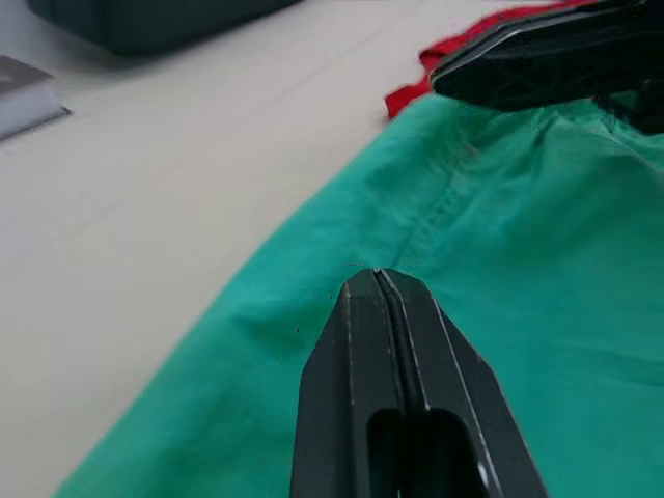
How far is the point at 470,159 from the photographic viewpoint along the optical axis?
0.172 m

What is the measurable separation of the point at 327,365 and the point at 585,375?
0.093 m

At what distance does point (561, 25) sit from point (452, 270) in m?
0.090

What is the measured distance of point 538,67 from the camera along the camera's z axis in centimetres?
14.2

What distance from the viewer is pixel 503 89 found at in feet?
0.488

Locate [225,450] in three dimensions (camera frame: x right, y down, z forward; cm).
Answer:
(-2.3, 4.4, 8.8)

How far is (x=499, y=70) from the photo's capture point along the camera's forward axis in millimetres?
147

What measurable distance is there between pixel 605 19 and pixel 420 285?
0.120 meters

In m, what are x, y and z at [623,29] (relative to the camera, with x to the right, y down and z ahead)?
(0.095, -0.071, 0.131)

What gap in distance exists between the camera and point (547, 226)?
0.487ft

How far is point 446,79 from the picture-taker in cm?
15.1

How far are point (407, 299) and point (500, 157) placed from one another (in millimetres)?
121

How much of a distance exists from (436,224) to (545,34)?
0.074 meters

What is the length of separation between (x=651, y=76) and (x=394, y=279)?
127 millimetres

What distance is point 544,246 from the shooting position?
0.144m

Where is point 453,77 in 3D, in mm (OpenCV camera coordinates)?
(45, -63, 151)

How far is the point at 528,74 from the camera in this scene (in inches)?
5.65

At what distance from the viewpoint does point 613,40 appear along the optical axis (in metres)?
0.132
